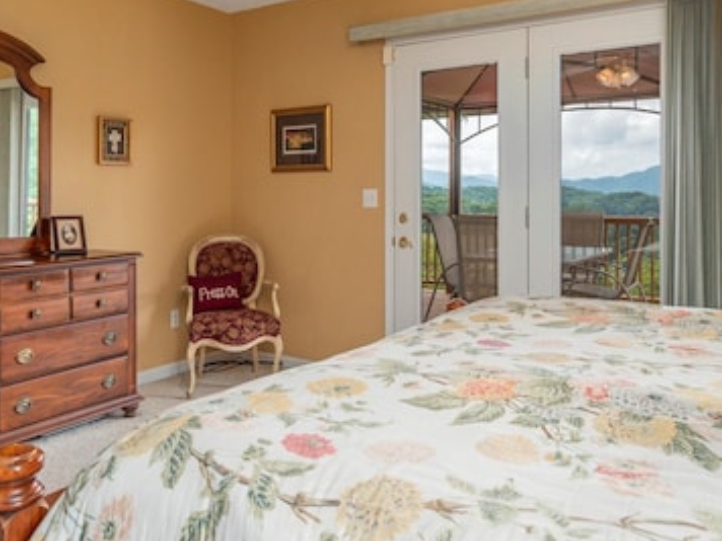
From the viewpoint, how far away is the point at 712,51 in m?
2.87

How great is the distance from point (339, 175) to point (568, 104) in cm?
158

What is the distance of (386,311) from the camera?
13.6 ft

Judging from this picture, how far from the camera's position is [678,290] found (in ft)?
10.2

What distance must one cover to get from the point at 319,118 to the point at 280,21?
81 cm

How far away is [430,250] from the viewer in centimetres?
394

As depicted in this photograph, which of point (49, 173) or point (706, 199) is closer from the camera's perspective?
point (706, 199)

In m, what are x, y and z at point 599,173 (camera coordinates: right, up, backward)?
(1.29, 0.53, -3.34)

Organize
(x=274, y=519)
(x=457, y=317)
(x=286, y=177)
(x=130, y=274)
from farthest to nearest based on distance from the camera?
(x=286, y=177)
(x=130, y=274)
(x=457, y=317)
(x=274, y=519)

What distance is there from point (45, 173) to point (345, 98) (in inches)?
73.9

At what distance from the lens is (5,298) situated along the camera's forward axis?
9.81 ft

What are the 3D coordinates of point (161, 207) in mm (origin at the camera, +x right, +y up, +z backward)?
(-1355, 444, -4288)

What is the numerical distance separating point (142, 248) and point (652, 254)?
3.10 meters

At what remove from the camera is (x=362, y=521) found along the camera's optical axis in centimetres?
94

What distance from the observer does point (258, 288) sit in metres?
4.48

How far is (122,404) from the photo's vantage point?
360cm

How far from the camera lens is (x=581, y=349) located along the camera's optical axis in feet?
5.81

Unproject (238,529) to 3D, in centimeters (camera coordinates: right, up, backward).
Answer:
(-18, -38, -101)

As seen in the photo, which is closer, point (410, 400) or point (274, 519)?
point (274, 519)

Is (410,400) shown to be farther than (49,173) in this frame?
No

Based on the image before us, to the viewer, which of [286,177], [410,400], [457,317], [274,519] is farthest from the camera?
[286,177]

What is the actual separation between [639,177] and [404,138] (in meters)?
1.42

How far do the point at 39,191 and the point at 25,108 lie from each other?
46cm
